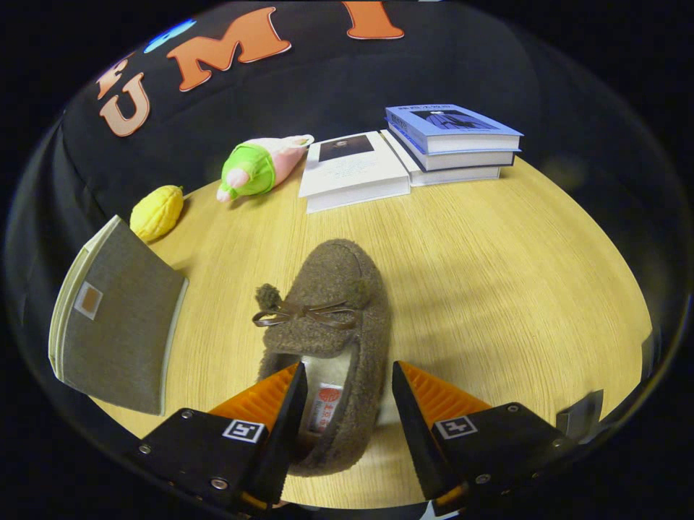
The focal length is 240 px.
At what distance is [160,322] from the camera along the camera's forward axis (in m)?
0.239

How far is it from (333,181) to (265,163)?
0.143 m

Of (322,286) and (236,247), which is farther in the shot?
(236,247)

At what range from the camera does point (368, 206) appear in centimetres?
33.8

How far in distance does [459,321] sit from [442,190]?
0.761 ft

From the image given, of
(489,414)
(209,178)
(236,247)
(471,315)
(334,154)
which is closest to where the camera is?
(489,414)

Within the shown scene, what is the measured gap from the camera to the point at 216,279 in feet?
1.021

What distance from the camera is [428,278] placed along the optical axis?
9.17 inches

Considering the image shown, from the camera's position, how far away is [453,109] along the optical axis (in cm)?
34.9

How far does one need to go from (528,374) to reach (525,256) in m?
0.153

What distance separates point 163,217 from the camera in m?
0.432

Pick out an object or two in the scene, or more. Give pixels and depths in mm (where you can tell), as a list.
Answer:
- books (414, 155)
- brown shoe (327, 339): 139 mm

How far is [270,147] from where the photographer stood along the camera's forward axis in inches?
14.38

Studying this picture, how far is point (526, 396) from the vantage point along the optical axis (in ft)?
0.394

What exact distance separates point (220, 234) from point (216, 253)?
0.179 ft

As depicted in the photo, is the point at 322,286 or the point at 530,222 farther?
the point at 530,222

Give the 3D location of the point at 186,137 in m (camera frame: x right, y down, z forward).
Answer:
(-0.512, -0.458, 0.526)

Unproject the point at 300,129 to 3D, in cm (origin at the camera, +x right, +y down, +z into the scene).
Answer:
(-13.3, -43.1, 57.5)
